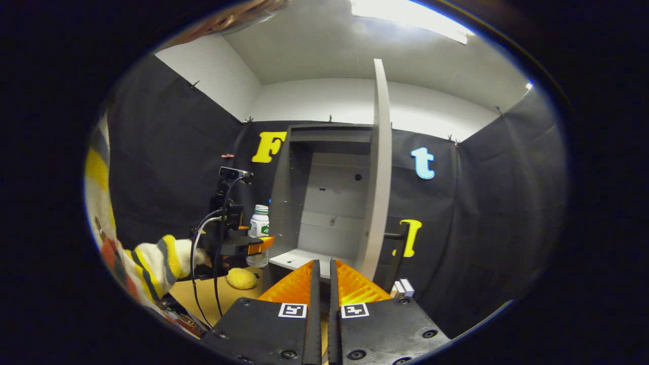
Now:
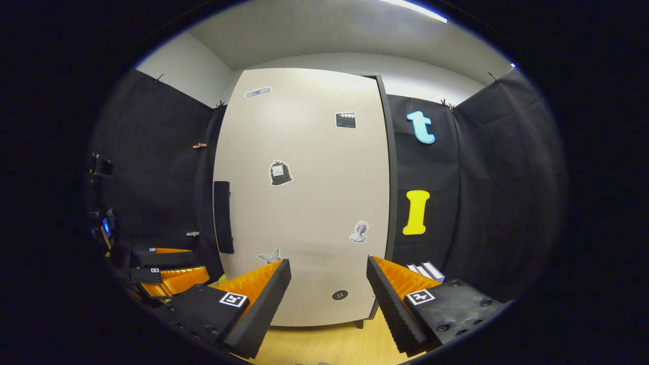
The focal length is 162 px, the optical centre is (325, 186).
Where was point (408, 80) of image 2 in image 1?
[421, 116]
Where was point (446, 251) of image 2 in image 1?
[431, 274]
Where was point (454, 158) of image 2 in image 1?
[451, 192]
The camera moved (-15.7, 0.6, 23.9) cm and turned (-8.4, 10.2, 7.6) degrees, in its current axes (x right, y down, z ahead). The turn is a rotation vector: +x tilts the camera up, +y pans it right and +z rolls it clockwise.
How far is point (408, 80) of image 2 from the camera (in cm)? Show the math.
In image 1: (421, 116)
Lens distortion: too large to triangulate
Estimated depth ≈ 103.1 cm
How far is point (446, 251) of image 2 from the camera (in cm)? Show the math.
In image 1: (431, 274)
Lens distortion: too large to triangulate
Estimated depth ≈ 84.9 cm
